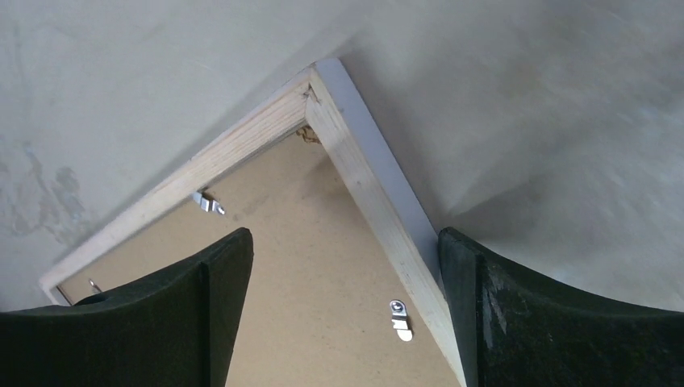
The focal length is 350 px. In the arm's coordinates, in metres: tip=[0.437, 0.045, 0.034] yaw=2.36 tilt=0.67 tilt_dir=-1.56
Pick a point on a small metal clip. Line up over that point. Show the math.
Small metal clip: pixel (400, 316)
Going straight down, the gripper lands at: (362, 219)
Offset right in the picture ≈ 0.022 m
Offset up in the picture ≈ -0.050 m
Picture right, in the arm's axes = (cos(yaw), sin(yaw)) = (cos(2.36), sin(2.36)) = (-0.710, 0.704)
Picture up, in the arm's axes = (-sin(yaw), cos(yaw)) = (-0.704, -0.710)
Move = offset right × picture right + offset up × picture up = 0.022 × (-0.710, 0.704) + (-0.050) × (-0.704, -0.710) = (0.020, 0.051) m
New position = tip + move = (0.437, 0.045) + (0.020, 0.051) = (0.457, 0.096) m
Length of the move = √(0.020² + 0.051²) = 0.055 m
Lined up before the move (within 0.02 m)? 0.055 ≥ 0.02, so no
